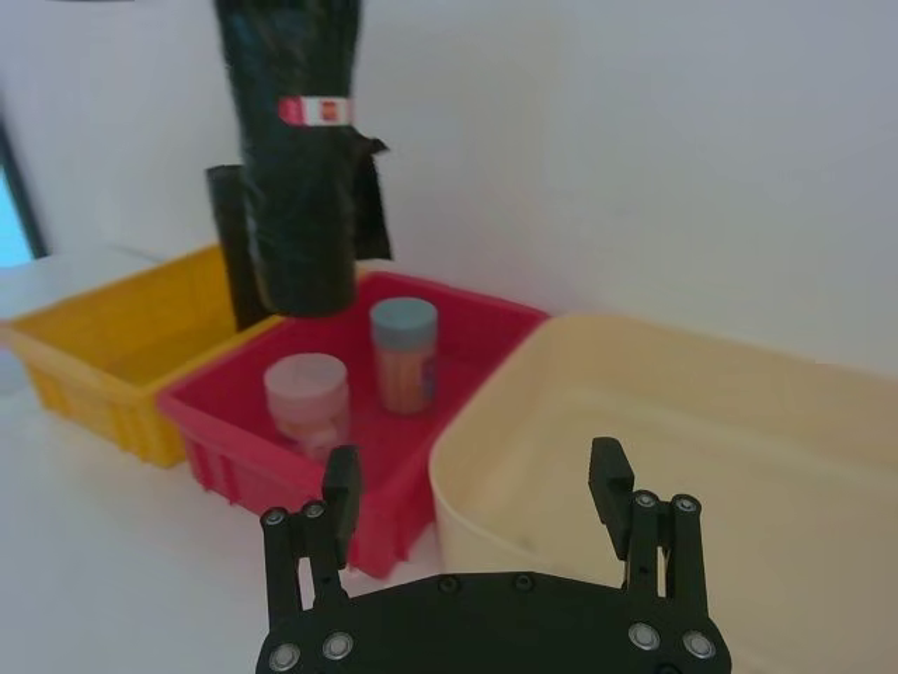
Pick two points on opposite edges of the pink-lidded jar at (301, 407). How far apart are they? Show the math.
True span ≈ 5.3 cm
Opposite edges: (268, 407), (348, 407)
Span in the image = 348 − 268 = 80 px
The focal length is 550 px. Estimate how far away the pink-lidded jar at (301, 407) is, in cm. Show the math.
Depth = focal length × true span ÷ span in the image = 550 × 5.3 ÷ 80 = 36.4 cm
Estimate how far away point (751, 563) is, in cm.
31.5
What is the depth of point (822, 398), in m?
0.35
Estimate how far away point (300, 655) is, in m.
0.10
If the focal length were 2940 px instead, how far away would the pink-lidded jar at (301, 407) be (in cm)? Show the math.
Depth = focal length × true span ÷ span in the image = 2940 × 5.3 ÷ 80 = 194.8 cm
